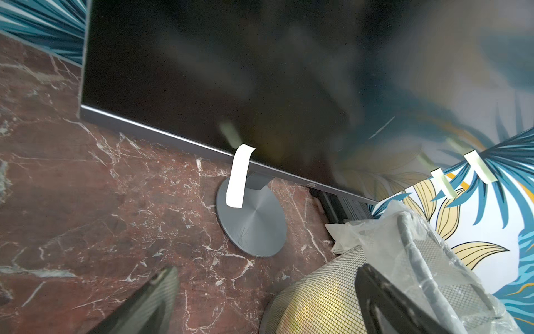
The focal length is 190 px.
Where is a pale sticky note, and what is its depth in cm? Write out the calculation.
Pixel: (242, 157)
Edges: (231, 206), (246, 145)
Apparent span = √((246 - 231)² + (206 - 145)²) = 63 px
True span ≈ 6.7 cm
Distance = focal length · true span / apparent span = 190 · 6.7 / 63 = 20.2 cm
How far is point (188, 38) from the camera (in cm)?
12.4
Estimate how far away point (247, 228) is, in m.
0.40
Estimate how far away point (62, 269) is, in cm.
21.1
